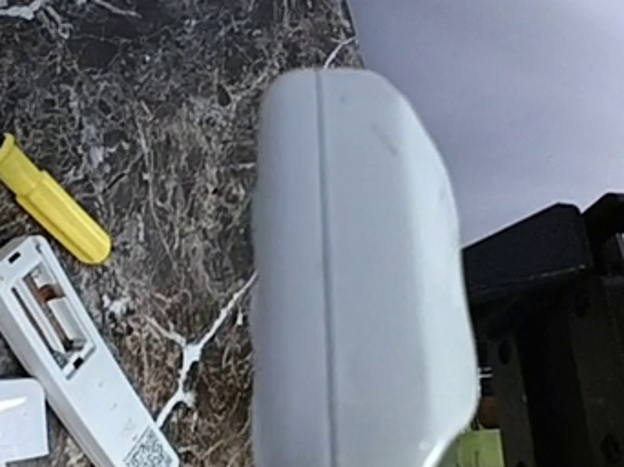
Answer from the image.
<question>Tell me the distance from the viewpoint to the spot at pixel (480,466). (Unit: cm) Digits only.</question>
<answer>84.4</answer>
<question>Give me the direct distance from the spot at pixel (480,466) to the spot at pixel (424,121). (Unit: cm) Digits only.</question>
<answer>49.5</answer>
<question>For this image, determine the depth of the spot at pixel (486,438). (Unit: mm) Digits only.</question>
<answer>842</answer>
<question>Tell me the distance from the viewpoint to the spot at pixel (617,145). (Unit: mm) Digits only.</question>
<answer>674</answer>
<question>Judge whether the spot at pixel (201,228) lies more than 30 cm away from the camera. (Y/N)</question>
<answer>Y</answer>
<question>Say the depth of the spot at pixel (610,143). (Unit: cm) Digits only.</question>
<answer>67.7</answer>
